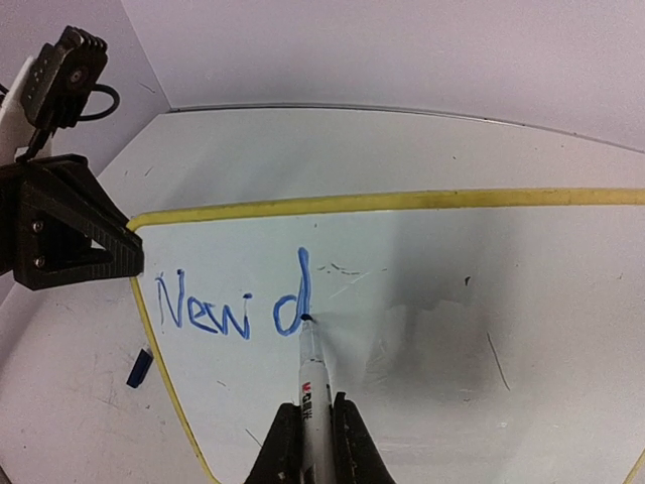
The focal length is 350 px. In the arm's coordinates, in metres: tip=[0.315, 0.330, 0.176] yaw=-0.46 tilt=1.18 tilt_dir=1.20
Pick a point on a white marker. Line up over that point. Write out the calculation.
White marker: at (310, 373)
Going straight down, the gripper lands at: (368, 464)
Error right in the image ≈ -0.005 m
Error up in the image ≈ 0.017 m
Image right, in the arm's axes = (cos(yaw), sin(yaw)) = (cos(-0.46), sin(-0.46)) = (0.896, -0.444)
Image up, in the arm's axes = (-sin(yaw), cos(yaw)) = (0.444, 0.896)
Move = error right × image right + error up × image up = -0.005 × (0.896, -0.444) + 0.017 × (0.444, 0.896) = (0.003, 0.017) m
New position = tip + move = (0.315, 0.330) + (0.003, 0.017) = (0.318, 0.347) m
Length of the move = √(0.003² + 0.017²) = 0.017 m
Lined up before moving (within 0.02 m)? 0.017 < 0.02, so yes
